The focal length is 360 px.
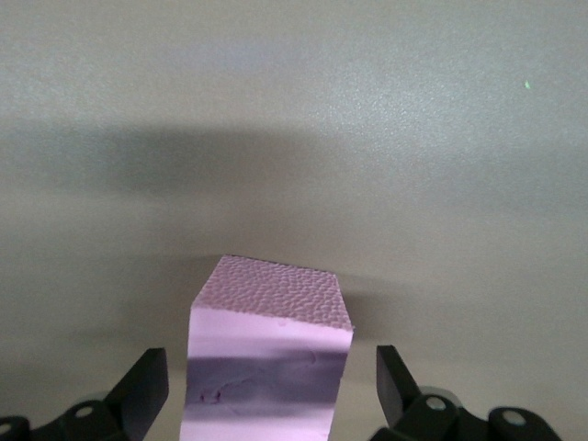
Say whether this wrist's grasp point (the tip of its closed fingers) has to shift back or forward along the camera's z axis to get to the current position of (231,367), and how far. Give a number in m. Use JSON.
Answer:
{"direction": "back", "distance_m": 0.032}

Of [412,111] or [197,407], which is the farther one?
[412,111]

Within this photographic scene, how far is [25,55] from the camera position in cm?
16.2

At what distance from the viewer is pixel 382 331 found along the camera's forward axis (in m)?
0.194

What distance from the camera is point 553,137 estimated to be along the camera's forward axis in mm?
169

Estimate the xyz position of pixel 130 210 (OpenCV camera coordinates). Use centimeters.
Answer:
(-8.4, -0.6, 17.9)

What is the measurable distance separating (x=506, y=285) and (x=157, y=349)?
17.4cm

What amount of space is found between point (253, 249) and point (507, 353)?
15.3cm

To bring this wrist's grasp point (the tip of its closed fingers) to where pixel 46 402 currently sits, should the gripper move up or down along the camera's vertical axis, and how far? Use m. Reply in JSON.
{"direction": "down", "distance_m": 0.046}

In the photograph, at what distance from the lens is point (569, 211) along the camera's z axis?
0.177 meters

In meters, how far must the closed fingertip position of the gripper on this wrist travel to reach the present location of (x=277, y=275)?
0.035

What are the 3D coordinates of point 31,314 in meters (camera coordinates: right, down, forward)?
(-0.145, 0.051, 0.193)

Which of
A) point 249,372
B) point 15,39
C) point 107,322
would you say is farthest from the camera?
point 107,322

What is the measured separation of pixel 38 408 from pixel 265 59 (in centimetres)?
23.5

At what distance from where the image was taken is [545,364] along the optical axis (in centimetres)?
19.8

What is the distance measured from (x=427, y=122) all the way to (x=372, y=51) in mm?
42

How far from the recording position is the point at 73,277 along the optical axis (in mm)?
188

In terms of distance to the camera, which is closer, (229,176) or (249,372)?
(249,372)

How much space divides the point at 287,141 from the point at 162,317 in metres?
0.116

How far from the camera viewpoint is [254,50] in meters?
0.161

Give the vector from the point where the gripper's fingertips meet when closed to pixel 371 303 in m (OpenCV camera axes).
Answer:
(0.051, -0.016, 0.026)

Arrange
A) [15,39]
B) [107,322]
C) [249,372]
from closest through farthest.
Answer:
[249,372] < [15,39] < [107,322]

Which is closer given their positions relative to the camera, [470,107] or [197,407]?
[197,407]

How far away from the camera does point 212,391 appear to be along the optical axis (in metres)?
0.134

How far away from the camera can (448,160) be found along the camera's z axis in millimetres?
172

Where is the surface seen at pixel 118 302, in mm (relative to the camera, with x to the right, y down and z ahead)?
(-96, 44, 191)

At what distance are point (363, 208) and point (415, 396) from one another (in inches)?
3.56
